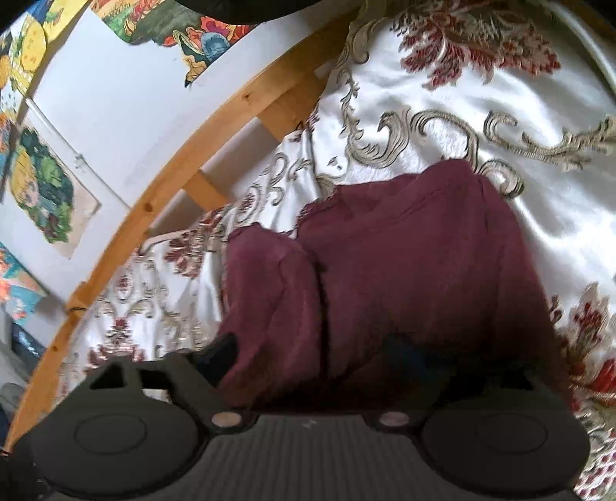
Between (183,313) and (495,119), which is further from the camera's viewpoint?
(183,313)

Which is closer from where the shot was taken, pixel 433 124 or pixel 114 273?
pixel 433 124

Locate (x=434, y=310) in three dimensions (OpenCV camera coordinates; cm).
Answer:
(5.6, 2.0, 12.0)

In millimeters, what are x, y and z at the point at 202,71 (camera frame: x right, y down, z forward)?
(-201, -361, 412)

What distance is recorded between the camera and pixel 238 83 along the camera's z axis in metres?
0.43

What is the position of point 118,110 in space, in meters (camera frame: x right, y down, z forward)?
(-0.400, -0.324, 0.427)

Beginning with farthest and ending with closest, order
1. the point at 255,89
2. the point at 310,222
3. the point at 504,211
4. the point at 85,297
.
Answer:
the point at 85,297 → the point at 255,89 → the point at 310,222 → the point at 504,211

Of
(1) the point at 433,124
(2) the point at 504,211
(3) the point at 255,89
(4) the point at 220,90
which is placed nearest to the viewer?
(2) the point at 504,211

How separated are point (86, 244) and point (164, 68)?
498 millimetres

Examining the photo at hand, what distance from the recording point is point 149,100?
0.43 metres

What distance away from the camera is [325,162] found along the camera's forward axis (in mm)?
285

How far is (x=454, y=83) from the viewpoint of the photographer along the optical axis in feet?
0.54

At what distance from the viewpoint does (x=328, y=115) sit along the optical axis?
0.31m

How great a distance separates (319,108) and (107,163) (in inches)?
19.36

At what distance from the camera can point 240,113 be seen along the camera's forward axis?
1.336 feet

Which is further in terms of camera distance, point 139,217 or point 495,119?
point 139,217

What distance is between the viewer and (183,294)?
0.45 m

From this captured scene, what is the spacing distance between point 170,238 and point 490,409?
1.910 feet

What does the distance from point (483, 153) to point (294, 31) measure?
1.442 feet

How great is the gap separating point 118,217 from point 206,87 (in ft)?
1.21

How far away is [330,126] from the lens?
0.30 m

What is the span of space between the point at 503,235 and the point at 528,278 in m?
0.03

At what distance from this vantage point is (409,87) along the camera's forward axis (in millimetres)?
198
